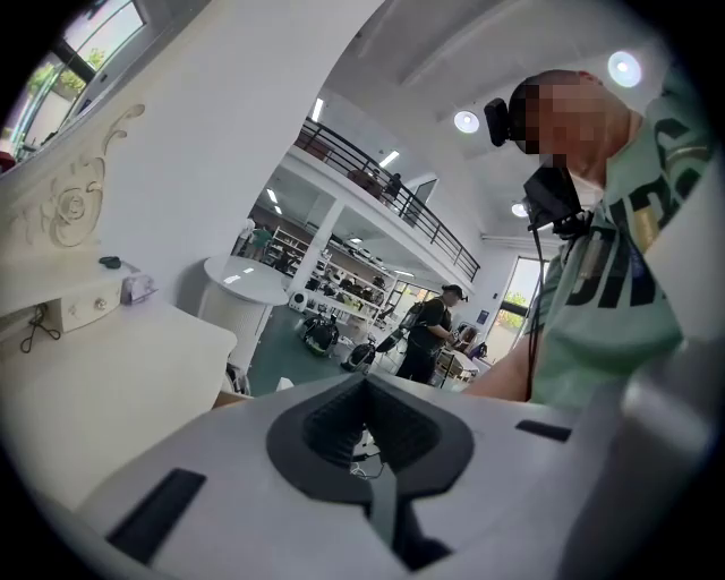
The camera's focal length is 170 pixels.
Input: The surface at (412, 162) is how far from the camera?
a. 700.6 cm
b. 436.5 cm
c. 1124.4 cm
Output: b.
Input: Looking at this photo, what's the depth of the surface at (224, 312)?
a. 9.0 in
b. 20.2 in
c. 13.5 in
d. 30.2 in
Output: d.
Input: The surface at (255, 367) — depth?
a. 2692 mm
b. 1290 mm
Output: b.
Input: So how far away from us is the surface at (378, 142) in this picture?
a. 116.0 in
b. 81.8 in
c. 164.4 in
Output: c.
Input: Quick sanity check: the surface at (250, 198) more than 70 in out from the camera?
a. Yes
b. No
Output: b.
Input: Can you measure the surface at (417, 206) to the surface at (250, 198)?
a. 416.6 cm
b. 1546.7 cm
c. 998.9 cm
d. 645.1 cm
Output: a.
